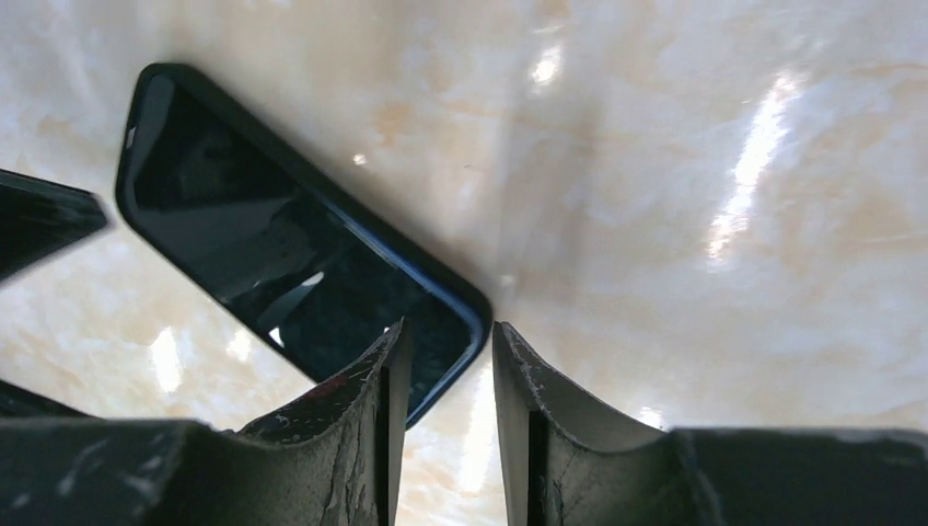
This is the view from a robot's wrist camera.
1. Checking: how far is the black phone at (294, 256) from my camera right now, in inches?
6.8 inches
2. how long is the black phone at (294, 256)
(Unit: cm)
15.4 centimeters
